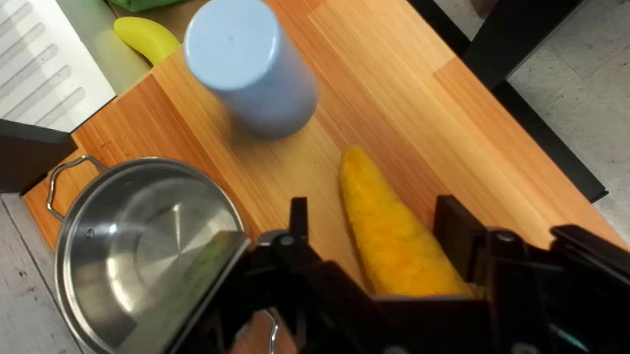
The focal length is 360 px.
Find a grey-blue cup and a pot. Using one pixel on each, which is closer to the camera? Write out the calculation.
Grey-blue cup: pixel (266, 78), depth ≈ 14.2 cm
Pot: pixel (93, 265), depth ≈ 18.1 cm
Comparison: 14.2 < 18.1
Answer: grey-blue cup
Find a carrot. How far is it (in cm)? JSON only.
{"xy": [393, 236], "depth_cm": 15.8}
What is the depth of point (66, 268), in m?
0.171
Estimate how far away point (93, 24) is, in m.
0.277
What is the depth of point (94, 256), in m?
0.182
